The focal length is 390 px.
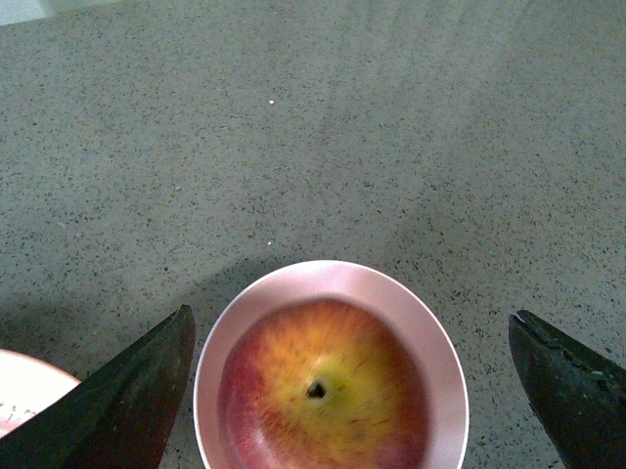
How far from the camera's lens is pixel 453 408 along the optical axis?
0.508 feet

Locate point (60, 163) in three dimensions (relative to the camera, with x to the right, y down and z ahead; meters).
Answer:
(-0.164, -0.050, 0.252)

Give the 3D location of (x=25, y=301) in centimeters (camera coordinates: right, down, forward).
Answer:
(-15.3, 3.3, 20.6)

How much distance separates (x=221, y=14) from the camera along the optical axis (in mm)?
357

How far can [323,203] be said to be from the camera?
0.264 m

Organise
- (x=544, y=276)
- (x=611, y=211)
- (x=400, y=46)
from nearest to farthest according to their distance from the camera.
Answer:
(x=544, y=276) → (x=611, y=211) → (x=400, y=46)

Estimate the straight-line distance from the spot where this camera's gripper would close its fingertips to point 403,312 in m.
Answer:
0.083

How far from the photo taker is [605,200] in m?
0.302

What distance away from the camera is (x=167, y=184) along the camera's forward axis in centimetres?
25.5

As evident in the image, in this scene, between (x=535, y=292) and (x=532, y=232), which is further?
(x=532, y=232)

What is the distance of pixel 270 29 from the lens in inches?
13.95

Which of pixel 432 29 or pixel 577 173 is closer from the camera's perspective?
pixel 577 173

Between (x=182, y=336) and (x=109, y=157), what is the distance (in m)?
0.211

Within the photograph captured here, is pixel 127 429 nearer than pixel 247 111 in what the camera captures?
Yes

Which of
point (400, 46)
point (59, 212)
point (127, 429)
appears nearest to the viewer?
point (127, 429)

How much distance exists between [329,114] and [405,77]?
0.300ft

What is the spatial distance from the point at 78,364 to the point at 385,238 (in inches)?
7.38

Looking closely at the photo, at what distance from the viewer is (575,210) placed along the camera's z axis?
0.959 feet

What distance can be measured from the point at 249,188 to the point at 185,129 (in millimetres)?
69

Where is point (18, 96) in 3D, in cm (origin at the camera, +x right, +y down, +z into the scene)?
(-20.9, -10.3, 27.5)

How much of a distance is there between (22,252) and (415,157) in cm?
26.5

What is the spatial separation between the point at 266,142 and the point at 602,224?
25.7 centimetres

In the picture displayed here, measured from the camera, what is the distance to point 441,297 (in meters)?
0.240

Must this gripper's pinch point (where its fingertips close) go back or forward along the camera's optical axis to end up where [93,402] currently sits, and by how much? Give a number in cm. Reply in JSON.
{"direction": "back", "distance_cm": 3.4}

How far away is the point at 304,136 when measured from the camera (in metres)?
0.293

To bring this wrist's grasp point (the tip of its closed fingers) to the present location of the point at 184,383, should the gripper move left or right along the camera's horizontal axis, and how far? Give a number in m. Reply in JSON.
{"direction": "left", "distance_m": 0.040}

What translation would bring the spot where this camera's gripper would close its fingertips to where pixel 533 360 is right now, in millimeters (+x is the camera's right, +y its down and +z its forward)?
(43, 7, -11)
